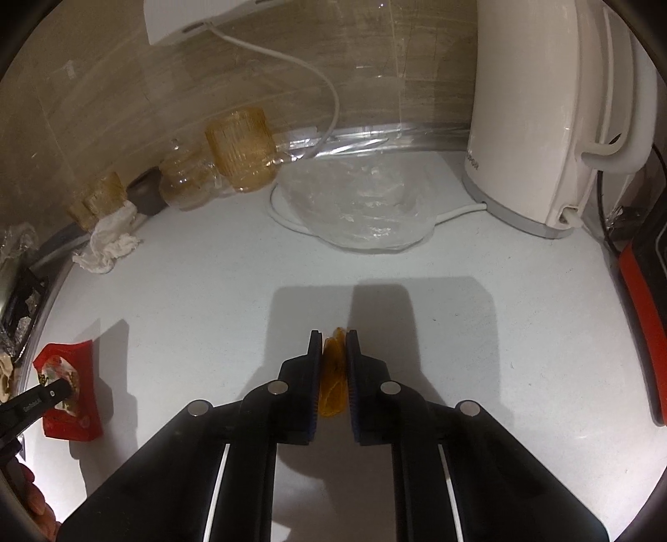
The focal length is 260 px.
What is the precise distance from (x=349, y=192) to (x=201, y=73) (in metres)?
0.26

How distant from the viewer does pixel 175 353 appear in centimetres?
16.2

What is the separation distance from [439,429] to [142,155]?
46.2 centimetres

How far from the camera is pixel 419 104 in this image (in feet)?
0.86

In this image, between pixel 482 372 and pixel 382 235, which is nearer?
pixel 482 372

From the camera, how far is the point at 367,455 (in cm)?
10.8

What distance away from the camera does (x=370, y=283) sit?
17.6 cm

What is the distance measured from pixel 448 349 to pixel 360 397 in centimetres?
8.9

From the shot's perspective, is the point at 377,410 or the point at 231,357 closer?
the point at 377,410

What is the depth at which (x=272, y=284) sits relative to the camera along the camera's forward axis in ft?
0.62

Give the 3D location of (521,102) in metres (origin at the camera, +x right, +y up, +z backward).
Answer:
(0.141, 0.128, -0.118)

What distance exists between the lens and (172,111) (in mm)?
248

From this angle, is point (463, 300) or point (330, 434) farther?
point (463, 300)

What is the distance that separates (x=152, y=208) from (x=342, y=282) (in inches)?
12.08

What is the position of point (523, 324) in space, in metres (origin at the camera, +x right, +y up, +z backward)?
(0.128, -0.033, -0.134)

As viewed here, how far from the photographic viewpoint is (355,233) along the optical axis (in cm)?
17.8

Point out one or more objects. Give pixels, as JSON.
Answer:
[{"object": "crumpled clear plastic bag", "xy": [358, 204]}, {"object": "white kettle", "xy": [542, 116]}]

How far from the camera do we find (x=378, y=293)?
0.17 meters
